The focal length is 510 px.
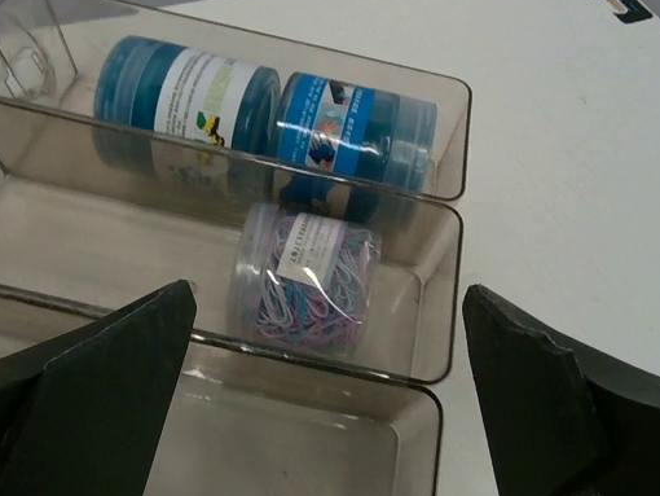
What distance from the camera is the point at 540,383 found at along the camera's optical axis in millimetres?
93

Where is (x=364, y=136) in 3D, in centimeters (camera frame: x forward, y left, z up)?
(22.0, -1.5, 4.9)

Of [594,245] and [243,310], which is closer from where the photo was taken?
[243,310]

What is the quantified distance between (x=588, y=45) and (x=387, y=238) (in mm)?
258

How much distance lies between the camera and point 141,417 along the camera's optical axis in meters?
0.12

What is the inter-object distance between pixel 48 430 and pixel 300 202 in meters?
0.16

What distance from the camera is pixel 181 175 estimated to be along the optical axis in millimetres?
235

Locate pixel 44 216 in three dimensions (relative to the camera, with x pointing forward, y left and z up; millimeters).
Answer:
(258, 143, 16)

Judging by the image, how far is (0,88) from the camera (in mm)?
242

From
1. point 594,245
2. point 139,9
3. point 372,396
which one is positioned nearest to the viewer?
point 372,396

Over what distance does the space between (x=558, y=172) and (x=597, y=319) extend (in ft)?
0.31

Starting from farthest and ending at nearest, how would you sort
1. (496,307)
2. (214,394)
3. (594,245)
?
1. (594,245)
2. (214,394)
3. (496,307)

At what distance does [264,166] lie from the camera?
0.22 m

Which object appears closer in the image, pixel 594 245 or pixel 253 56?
pixel 253 56

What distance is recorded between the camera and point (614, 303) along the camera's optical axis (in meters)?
0.27

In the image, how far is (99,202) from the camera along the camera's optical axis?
0.867 ft

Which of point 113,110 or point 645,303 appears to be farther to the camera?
point 645,303

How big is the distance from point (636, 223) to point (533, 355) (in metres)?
0.25

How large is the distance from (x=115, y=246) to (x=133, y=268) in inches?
0.62

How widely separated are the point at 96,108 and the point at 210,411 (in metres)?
0.14

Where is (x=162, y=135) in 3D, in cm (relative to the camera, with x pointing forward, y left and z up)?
(21.6, 7.1, 4.8)

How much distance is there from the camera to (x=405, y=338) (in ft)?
0.80

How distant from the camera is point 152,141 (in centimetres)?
22.0
